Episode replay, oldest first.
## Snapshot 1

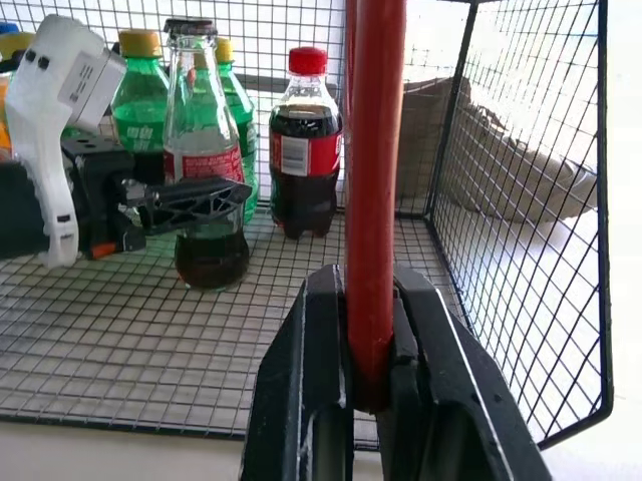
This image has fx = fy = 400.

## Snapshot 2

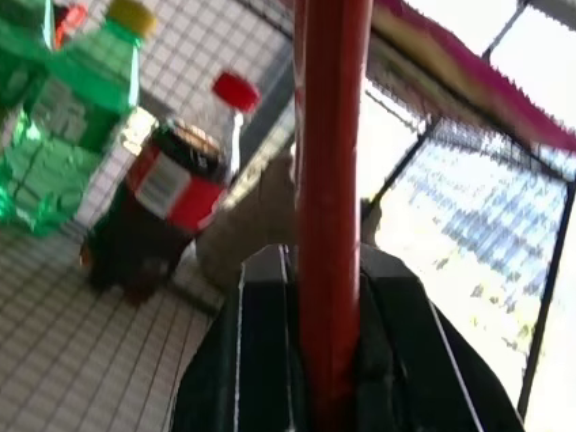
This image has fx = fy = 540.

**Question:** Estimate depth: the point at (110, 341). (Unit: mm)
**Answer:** About 291 mm

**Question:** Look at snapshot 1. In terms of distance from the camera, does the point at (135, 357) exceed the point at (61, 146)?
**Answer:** Yes

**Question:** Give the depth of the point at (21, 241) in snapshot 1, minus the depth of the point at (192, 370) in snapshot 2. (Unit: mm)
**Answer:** 115 mm

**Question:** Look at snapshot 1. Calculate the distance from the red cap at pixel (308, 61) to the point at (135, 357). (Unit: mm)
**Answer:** About 238 mm

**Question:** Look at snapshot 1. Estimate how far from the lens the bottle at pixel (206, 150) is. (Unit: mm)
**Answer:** About 253 mm

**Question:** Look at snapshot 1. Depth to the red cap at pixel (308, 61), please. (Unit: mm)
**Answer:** About 298 mm

